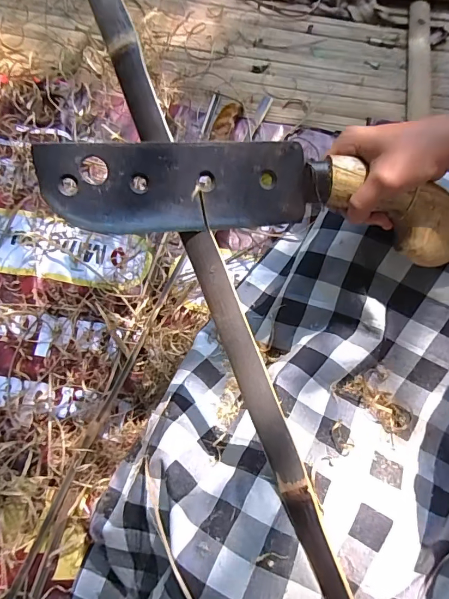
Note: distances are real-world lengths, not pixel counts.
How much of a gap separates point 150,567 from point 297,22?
2.914 ft

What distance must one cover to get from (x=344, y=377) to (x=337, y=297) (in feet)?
0.29

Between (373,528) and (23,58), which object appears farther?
(23,58)

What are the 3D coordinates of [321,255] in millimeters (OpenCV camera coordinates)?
(107, -48, 430)

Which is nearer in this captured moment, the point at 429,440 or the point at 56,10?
the point at 429,440

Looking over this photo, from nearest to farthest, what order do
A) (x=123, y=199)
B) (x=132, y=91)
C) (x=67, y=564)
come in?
(x=123, y=199)
(x=132, y=91)
(x=67, y=564)

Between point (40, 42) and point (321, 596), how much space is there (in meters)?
0.91

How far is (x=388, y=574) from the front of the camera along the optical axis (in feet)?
0.99

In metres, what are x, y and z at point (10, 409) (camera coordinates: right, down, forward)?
(-0.277, 0.143, 0.518)

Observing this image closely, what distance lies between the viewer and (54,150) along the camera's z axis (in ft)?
0.99

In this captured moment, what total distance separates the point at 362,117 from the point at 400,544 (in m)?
0.63

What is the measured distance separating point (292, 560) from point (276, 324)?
0.23 meters

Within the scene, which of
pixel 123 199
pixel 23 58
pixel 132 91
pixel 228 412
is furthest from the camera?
pixel 23 58

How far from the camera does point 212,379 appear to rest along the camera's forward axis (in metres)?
0.45

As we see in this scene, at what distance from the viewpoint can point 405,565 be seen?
0.995 feet

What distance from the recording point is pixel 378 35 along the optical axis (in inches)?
28.74

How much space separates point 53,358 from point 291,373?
336 millimetres

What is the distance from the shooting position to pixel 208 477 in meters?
0.37

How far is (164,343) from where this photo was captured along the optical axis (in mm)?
524

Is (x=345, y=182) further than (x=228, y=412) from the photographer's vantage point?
No

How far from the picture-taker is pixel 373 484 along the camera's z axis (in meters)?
0.34

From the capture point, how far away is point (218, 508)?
0.33 metres

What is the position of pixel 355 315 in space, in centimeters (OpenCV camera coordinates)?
(14.1, 1.8, 41.5)
